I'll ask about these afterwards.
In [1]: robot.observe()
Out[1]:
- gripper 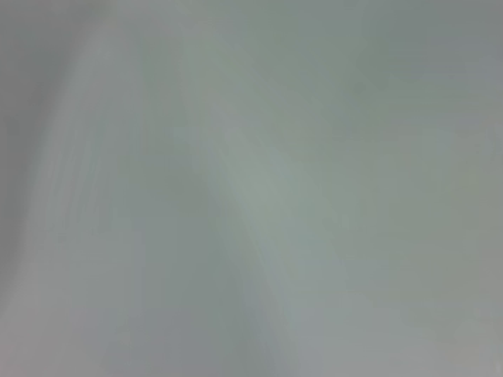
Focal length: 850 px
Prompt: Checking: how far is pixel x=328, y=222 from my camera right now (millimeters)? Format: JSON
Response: {"estimate_mm": 236}

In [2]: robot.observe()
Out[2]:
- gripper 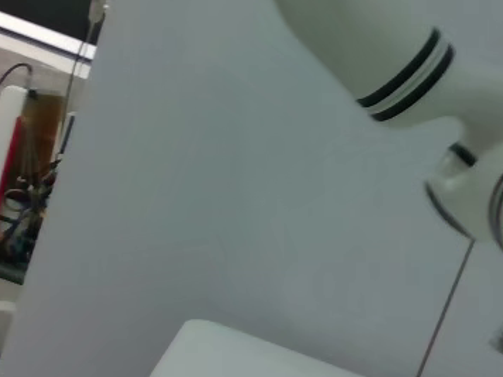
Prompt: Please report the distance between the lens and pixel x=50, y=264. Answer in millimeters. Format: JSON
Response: {"estimate_mm": 775}

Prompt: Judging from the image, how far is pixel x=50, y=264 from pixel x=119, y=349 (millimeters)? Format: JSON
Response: {"estimate_mm": 98}

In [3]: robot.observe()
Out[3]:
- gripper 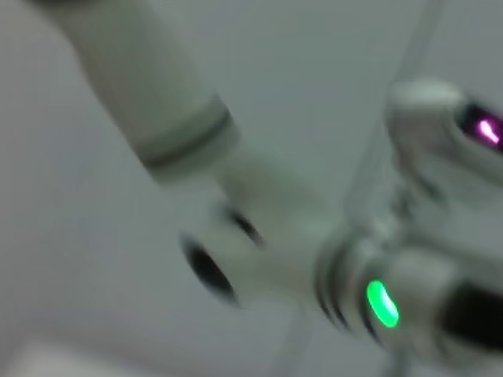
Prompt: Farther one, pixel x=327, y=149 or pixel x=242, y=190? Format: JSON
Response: {"estimate": "pixel x=327, y=149"}

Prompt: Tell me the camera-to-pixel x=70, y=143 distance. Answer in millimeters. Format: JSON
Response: {"estimate_mm": 741}

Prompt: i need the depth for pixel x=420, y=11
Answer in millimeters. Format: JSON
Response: {"estimate_mm": 726}

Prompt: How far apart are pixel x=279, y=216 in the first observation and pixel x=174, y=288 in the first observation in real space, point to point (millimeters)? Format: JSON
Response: {"estimate_mm": 35}

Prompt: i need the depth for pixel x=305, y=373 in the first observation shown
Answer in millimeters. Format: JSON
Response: {"estimate_mm": 224}

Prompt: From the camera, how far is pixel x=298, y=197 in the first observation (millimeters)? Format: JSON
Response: {"estimate_mm": 240}

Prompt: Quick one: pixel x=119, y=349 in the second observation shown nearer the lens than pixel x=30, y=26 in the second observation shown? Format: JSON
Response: {"estimate": true}

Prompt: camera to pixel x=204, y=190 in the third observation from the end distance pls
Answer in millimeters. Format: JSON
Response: {"estimate_mm": 245}

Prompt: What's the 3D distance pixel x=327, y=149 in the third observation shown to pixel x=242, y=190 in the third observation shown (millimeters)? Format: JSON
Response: {"estimate_mm": 261}

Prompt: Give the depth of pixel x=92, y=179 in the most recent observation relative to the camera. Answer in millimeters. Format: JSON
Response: {"estimate_mm": 745}

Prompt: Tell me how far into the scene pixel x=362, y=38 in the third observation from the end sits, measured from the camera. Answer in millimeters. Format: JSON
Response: {"estimate_mm": 250}

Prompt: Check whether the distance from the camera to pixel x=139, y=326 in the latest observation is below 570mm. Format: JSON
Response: {"estimate": false}

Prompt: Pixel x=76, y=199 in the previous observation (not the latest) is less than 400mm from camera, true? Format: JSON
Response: {"estimate": false}

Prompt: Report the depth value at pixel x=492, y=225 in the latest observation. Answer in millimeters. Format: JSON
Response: {"estimate_mm": 747}

